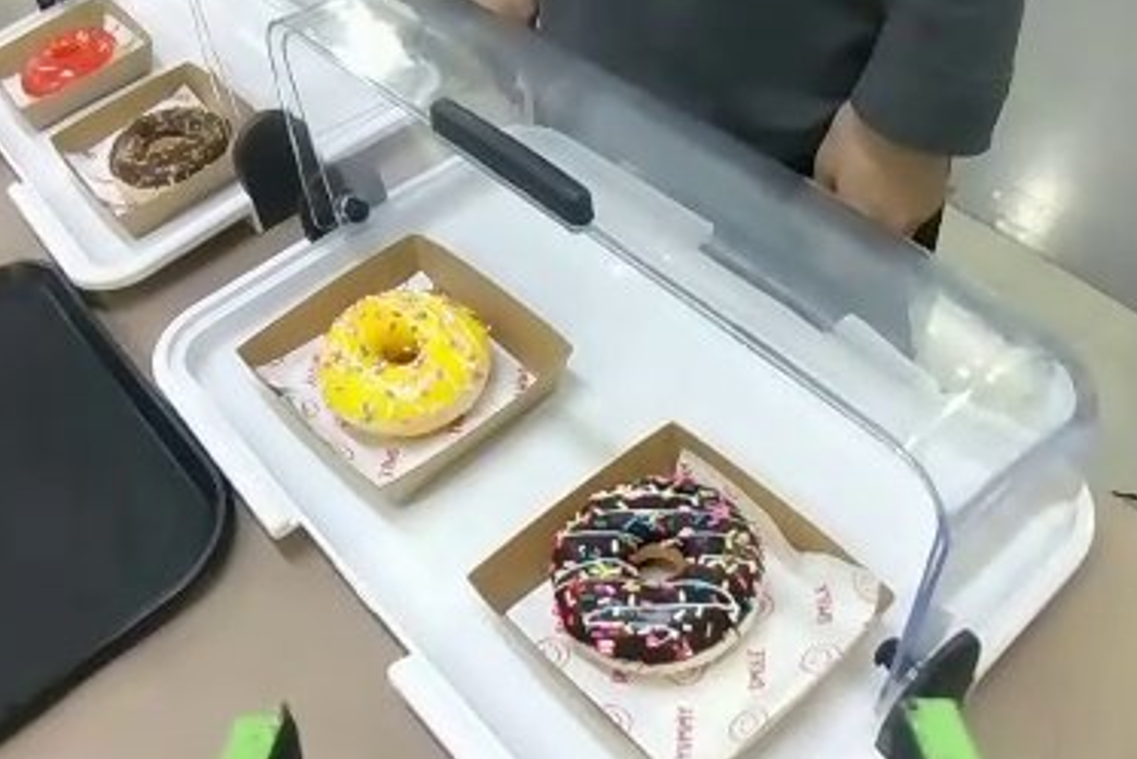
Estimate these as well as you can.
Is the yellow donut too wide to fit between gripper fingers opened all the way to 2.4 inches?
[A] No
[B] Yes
B
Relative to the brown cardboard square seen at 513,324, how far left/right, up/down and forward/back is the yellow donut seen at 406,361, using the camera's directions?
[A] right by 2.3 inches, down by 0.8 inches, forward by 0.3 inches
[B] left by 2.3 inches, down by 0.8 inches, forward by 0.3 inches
B
